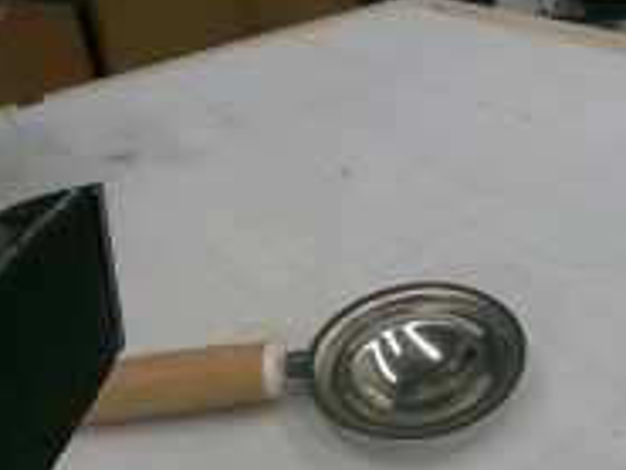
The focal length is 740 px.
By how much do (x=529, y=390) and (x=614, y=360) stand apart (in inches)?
1.23

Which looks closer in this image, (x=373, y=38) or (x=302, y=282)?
(x=302, y=282)

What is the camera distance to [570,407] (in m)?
0.225

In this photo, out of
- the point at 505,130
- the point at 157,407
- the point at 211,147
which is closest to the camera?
the point at 157,407

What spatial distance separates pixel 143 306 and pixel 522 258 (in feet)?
0.533

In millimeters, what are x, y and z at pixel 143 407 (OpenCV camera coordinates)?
(-55, 57, 255)

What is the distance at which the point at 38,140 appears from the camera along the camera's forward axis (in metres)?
0.552

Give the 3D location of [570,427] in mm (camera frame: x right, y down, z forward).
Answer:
(77, 58, 218)

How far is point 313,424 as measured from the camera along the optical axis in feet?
0.796

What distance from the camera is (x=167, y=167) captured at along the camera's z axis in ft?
1.528

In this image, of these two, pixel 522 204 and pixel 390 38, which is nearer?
pixel 522 204

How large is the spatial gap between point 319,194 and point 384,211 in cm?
4.6

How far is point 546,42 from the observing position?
1.856ft

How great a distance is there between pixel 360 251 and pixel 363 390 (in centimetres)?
10.1

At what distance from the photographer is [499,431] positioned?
0.733ft

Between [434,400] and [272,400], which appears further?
[272,400]

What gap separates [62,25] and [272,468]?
1.957m

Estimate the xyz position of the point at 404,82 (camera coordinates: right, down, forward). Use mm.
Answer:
(68, -113, 535)

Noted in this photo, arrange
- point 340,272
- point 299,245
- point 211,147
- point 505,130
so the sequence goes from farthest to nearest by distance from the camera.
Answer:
point 211,147 → point 505,130 → point 299,245 → point 340,272

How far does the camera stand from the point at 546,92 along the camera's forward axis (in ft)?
1.532

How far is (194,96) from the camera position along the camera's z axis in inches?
23.07

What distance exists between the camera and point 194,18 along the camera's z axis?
6.735ft

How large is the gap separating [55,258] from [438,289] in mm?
202
